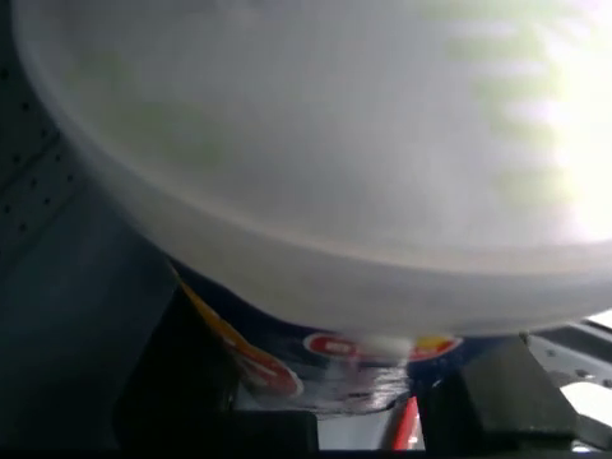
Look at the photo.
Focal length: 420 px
[request] Does the gap between the lens and the surface at (15,129) exceed 48 cm? (yes/no)
[reply] No
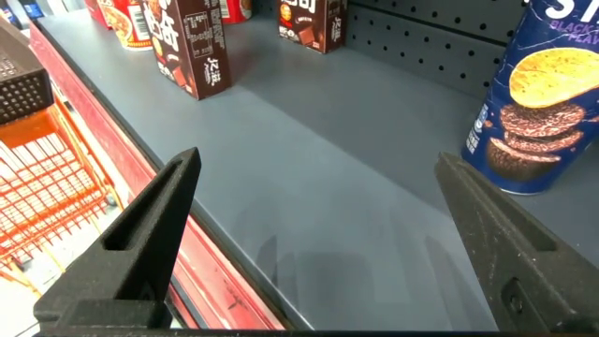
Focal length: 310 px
[request] Does the gap between the lens and the surface at (378,247) exceed 10 cm? (yes/no)
[reply] Yes
